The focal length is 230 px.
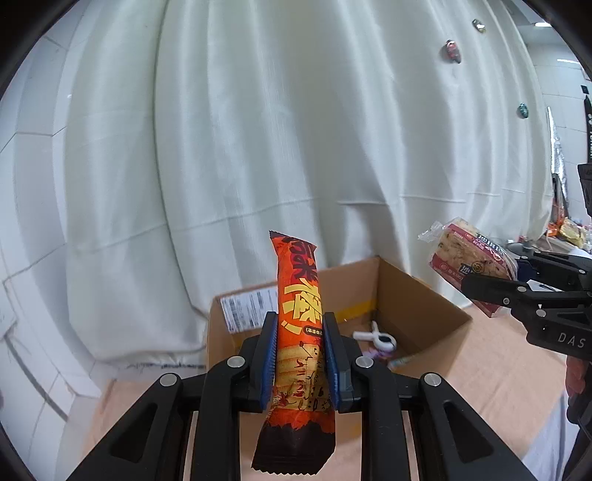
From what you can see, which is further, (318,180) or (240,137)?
(318,180)

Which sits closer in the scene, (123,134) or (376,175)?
(123,134)

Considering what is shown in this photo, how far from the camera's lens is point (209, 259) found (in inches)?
13.26

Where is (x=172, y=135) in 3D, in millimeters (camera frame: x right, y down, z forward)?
(-173, -167, 238)

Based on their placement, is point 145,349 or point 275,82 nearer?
point 275,82

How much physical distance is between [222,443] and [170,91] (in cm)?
35.5

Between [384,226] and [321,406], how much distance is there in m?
0.35

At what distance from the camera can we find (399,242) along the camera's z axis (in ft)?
1.30

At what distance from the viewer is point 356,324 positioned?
48.3 cm

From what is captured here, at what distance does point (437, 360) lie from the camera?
0.733ft

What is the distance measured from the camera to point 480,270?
0.387 feet

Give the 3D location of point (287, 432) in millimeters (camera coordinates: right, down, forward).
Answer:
(-5, 72, 74)

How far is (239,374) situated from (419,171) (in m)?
0.45

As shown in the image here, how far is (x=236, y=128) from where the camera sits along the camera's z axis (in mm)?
291

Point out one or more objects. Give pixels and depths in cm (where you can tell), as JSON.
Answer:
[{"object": "white curtain", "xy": [278, 130], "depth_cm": 32.3}, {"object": "white clip", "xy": [377, 337], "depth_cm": 42.0}, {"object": "long orange snack packet", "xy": [299, 296], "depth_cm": 11.9}, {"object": "open cardboard box", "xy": [418, 296], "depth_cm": 34.5}, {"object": "pastry packet", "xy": [470, 255]}]

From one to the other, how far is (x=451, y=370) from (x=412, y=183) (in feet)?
1.24

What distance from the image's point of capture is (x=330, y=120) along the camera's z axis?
310 mm

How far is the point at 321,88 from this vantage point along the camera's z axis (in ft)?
0.94
